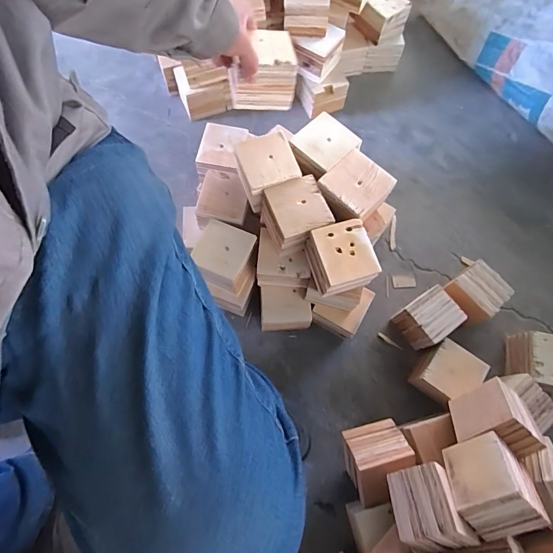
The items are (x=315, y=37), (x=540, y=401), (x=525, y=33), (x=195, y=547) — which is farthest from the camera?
(x=525, y=33)

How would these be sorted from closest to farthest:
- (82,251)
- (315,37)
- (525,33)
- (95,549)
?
(95,549) < (82,251) < (315,37) < (525,33)

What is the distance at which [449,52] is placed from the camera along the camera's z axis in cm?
102.6

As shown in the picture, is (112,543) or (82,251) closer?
(112,543)

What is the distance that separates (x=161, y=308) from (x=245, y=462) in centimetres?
11.9

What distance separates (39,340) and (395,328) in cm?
64.1

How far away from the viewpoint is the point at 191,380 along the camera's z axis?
248 mm

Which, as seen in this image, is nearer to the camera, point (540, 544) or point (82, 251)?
point (82, 251)

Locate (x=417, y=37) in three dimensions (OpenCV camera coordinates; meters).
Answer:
(0.395, -0.670, 1.050)

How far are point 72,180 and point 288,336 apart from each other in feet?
1.723

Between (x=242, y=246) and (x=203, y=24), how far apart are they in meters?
0.317

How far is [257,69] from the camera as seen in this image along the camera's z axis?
0.528 m

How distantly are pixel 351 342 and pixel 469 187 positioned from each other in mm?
490

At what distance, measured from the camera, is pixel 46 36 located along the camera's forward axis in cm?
25.4

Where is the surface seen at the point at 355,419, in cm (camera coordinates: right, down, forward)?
(14.8, 26.6, 69.7)

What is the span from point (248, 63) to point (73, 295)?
0.410m

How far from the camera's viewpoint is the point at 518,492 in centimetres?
46.2

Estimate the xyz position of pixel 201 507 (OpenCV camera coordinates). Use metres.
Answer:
(-0.042, 0.129, 0.208)

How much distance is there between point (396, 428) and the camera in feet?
2.051

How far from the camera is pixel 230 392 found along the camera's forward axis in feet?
0.849

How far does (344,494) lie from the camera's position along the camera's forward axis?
652mm

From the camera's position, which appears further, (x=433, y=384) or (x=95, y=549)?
(x=433, y=384)

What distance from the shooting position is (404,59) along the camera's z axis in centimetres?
104.2
